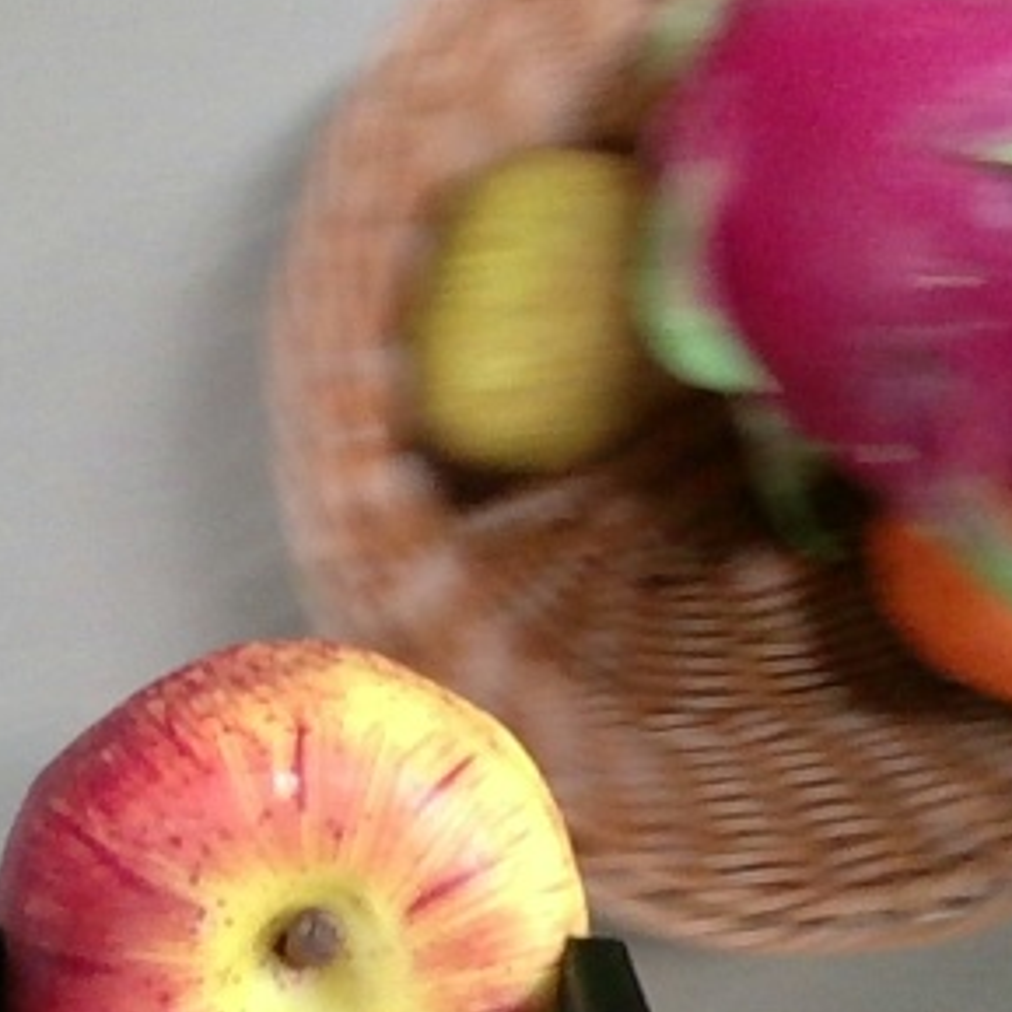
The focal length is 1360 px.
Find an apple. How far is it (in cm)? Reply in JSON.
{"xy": [292, 894], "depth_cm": 14.0}
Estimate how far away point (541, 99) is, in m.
0.297
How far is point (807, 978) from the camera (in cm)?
36.1
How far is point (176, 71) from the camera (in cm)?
32.1
